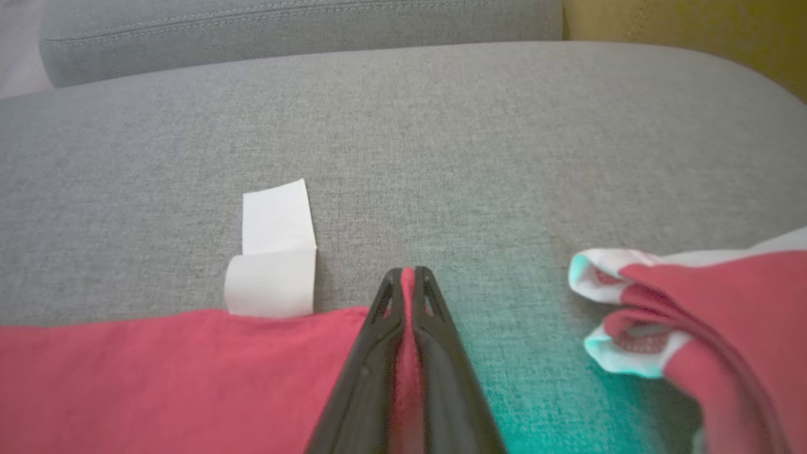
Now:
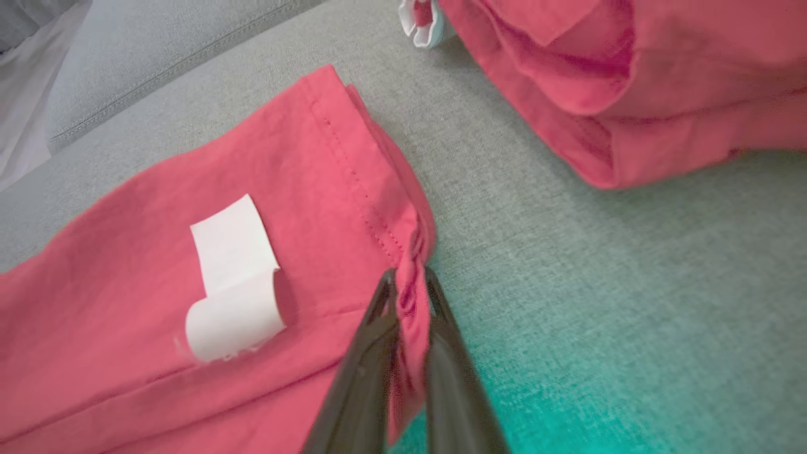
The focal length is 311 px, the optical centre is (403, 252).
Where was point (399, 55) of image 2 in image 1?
[541, 305]
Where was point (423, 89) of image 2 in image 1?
[563, 421]
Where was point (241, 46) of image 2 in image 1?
[312, 86]
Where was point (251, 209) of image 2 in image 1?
moved
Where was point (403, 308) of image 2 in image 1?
moved
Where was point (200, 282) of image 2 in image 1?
moved
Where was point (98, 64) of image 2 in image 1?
out of view
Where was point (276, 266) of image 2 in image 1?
moved
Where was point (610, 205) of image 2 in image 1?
out of view
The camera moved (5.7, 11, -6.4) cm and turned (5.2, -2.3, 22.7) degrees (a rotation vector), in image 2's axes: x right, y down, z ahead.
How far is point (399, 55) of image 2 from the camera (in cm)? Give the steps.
Same point in image 1: (541, 305)
Lens distortion: small
With the camera's turn undone = (541, 305) rotated by (-5.2, 2.3, -22.7) degrees = (573, 273)
Disparity in y = 273 - 55 = 218 px
Pixels from centre = 273 - 252 = 21 px
Depth = (focal length · move down - pixels from centre · move ahead) / disparity = (311 · 11 - 21 · (-6.4)) / 218 = (3421 - (-134.4)) / 218 = 3555.4 / 218 = 16.3 cm
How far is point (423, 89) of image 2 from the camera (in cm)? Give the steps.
Same point in image 1: (563, 421)
Lens distortion: small
With the camera's turn undone = (563, 421) rotated by (-5.2, 2.3, -22.7) degrees = (650, 379)
Disparity in y = 379 - 89 = 290 px
Pixels from centre = 379 - 252 = 127 px
Depth = (focal length · move down - pixels from centre · move ahead) / disparity = (311 · 11 - 127 · (-6.4)) / 290 = (3421 - (-812.8)) / 290 = 4233.8 / 290 = 14.6 cm
